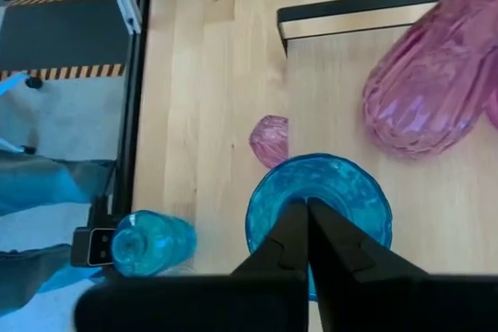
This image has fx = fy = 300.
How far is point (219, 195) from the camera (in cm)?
38.2
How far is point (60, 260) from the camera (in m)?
0.87
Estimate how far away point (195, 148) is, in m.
0.40
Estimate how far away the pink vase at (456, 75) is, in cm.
14.9
